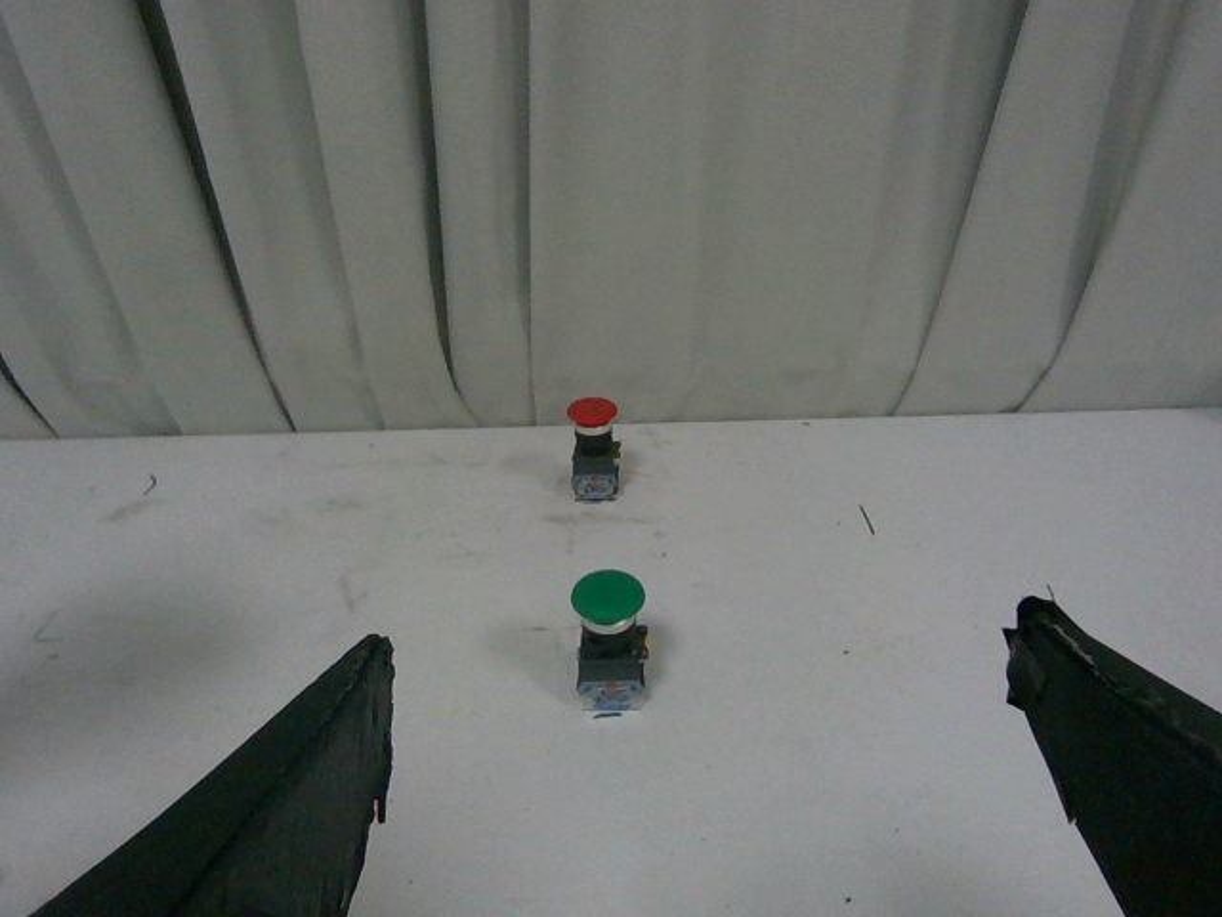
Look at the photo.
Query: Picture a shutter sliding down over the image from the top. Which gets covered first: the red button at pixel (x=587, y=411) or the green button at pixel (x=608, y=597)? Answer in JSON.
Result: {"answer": "the red button"}
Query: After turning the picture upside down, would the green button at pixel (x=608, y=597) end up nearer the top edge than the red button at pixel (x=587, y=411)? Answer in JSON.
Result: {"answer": "yes"}
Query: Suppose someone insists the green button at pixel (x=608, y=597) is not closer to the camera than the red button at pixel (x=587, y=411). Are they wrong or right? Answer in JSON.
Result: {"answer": "wrong"}
